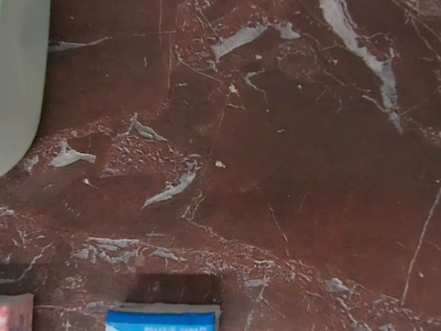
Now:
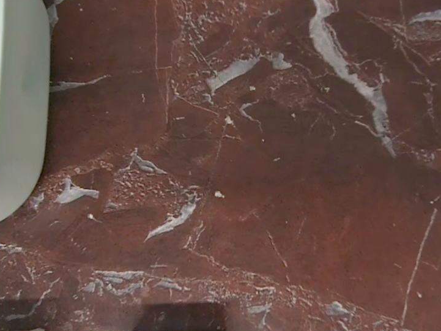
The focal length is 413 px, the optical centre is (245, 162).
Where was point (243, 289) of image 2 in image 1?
[241, 262]
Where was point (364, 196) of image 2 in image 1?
[369, 172]
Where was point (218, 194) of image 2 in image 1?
[218, 164]
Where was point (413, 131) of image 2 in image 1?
[421, 108]
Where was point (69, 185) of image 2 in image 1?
[65, 148]
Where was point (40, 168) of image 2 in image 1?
[36, 129]
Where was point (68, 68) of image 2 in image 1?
[68, 28]
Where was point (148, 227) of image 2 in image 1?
[146, 194]
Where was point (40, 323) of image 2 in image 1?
[30, 288]
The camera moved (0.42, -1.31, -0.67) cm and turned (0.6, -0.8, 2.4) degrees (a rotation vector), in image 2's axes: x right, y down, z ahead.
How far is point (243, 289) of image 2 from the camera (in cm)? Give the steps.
In image 1: (241, 262)
Lens distortion: small, but non-square pixels can throw off triangulation
Depth by eye ~ 22.8 cm
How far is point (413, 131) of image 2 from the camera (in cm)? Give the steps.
In image 1: (421, 108)
Lens distortion: small
With the camera's turn undone = (421, 108) rotated by (-0.6, 0.8, -2.4) degrees = (425, 105)
Parallax in y = 105 - 131 = -26 px
Pixels from centre = 105 - 162 = -57 px
Depth = (focal length * move down - pixels from centre * move ahead) / parallax = (413 * (-1.31) - (-57) * (-0.67)) / (-26) = (-541.03 - 38.19) / (-26) = -579.22 / (-26) = 22.3 cm
